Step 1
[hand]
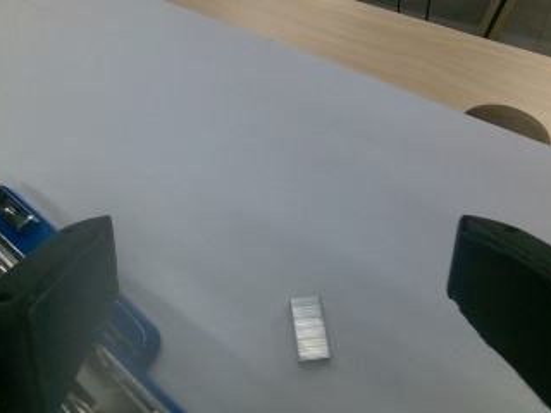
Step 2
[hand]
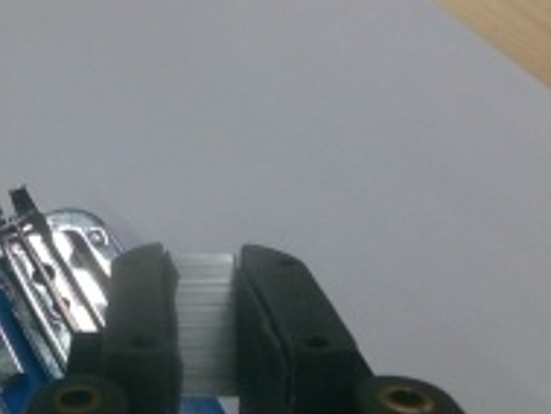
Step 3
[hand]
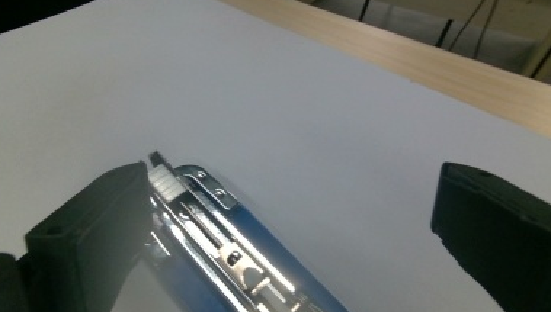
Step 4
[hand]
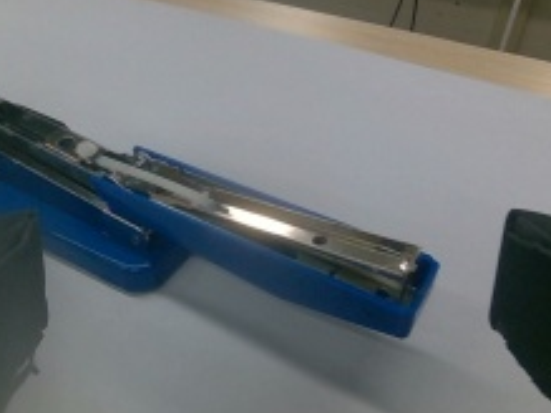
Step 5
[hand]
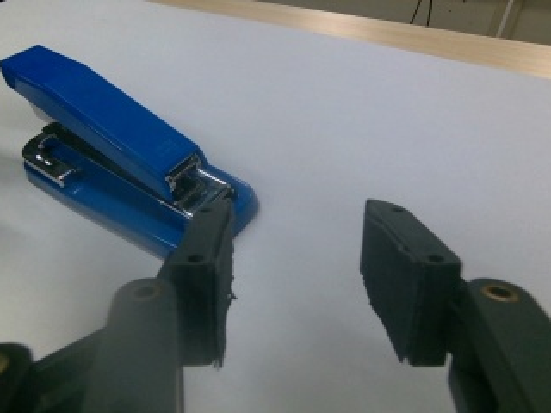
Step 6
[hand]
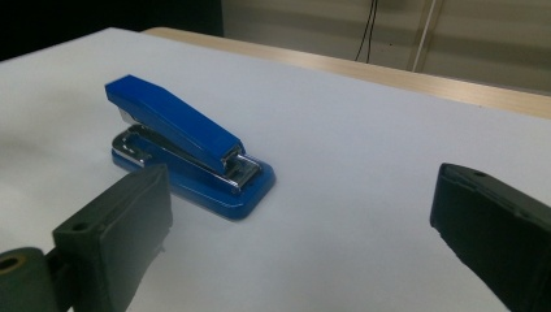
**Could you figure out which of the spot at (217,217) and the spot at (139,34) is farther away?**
the spot at (139,34)

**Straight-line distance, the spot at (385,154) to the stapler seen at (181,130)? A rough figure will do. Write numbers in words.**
fifteen centimetres

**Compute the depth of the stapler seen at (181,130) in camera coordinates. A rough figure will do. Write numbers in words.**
eighteen centimetres

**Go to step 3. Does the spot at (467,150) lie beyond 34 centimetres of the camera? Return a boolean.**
false

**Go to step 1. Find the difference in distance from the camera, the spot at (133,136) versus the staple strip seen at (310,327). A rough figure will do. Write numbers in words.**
six centimetres

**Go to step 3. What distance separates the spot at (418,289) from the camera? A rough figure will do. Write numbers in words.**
fifteen centimetres

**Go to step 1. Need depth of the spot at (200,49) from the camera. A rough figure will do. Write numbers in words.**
twenty-five centimetres

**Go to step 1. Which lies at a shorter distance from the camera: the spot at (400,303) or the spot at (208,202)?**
the spot at (400,303)

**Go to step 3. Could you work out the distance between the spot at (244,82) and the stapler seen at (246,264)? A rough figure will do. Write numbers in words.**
eighteen centimetres

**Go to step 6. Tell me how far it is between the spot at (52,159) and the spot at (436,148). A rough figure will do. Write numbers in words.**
thirty-two centimetres

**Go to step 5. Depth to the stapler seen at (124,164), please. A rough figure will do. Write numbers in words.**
sixteen centimetres

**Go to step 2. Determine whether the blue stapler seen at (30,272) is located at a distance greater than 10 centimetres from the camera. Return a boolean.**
true

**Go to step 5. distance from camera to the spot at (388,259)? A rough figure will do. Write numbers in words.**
eight centimetres

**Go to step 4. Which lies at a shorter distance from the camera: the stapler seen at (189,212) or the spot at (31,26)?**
the stapler seen at (189,212)

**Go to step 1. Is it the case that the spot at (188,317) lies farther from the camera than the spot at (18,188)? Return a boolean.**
false

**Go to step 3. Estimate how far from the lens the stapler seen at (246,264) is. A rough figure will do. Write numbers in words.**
thirteen centimetres

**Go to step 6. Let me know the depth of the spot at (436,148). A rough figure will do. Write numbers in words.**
twenty-three centimetres

